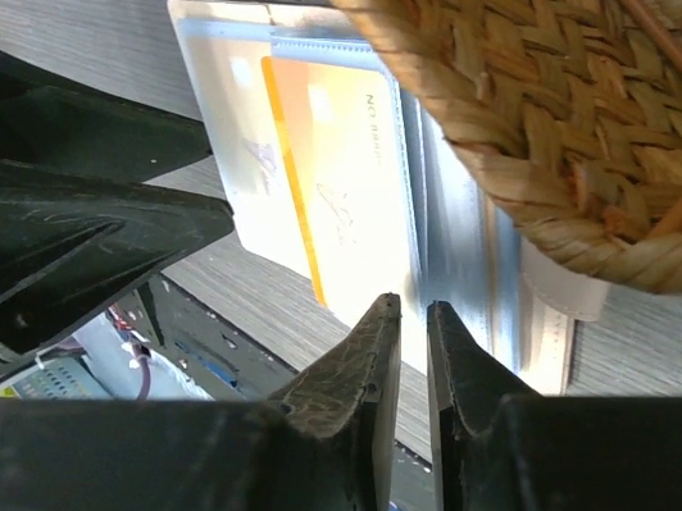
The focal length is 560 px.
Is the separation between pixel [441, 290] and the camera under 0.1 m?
No
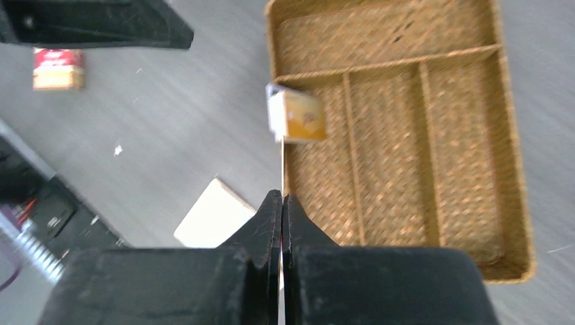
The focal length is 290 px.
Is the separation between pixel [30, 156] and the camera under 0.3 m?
No
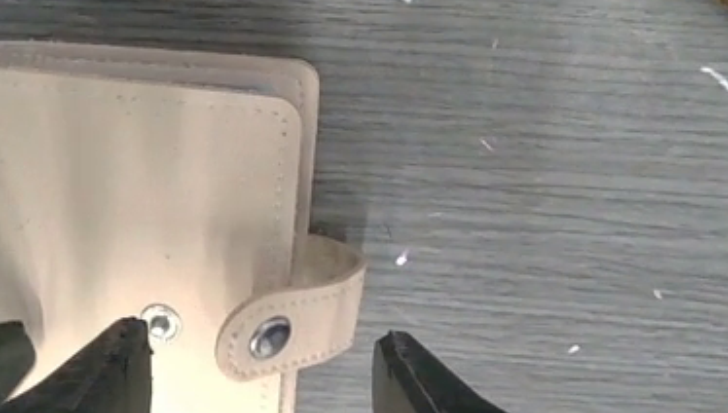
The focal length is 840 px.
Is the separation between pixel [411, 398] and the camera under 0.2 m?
Yes
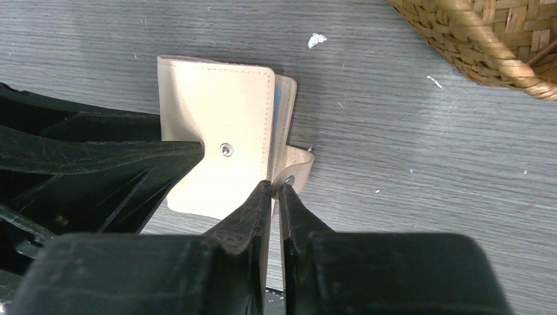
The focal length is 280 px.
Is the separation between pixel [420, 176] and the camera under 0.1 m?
No
